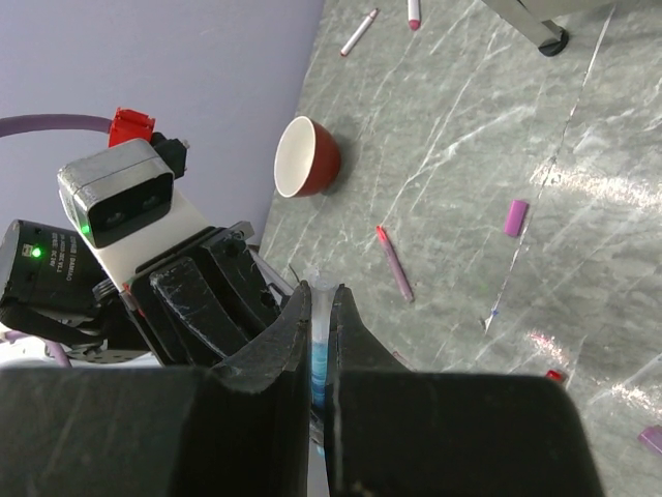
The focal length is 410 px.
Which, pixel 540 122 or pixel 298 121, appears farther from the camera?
pixel 298 121

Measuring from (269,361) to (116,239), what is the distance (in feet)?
0.507

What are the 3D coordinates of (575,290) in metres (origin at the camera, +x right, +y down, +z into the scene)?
(0.182, 0.034, 0.309)

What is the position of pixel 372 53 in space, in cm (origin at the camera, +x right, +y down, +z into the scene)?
(4.8, -26.8, 56.3)

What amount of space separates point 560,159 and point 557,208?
0.041 m

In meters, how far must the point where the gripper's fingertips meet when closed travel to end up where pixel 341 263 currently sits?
0.413

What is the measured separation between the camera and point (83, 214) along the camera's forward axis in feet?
0.559

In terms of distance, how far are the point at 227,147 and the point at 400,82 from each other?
0.353 m

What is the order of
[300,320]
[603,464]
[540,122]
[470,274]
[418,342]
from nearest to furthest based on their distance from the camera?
[300,320] → [603,464] → [540,122] → [470,274] → [418,342]

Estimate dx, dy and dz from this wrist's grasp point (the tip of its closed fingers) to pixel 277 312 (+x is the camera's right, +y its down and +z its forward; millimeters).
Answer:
(-28, 18, 74)

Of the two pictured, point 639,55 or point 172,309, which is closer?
point 172,309

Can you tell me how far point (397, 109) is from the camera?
506mm

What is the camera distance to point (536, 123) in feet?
1.159

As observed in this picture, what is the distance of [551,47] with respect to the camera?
34.4cm

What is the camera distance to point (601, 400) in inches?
11.26

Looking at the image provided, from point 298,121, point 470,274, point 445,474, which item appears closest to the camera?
point 445,474

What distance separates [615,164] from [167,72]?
24.71 inches

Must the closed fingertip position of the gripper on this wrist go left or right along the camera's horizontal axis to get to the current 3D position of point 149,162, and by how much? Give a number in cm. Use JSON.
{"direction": "left", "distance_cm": 8.1}

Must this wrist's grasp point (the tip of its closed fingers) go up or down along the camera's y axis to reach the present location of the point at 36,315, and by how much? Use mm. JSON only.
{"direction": "down", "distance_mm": 22}

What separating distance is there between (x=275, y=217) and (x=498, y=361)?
493 mm

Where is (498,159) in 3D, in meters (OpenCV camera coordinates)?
(0.150, -0.081, 0.380)

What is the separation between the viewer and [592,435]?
288mm

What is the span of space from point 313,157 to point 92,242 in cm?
37.4

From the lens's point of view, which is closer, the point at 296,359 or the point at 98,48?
the point at 296,359

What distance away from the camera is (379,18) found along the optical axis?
0.562 m

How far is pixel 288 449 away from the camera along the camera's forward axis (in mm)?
64

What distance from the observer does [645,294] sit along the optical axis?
0.895ft
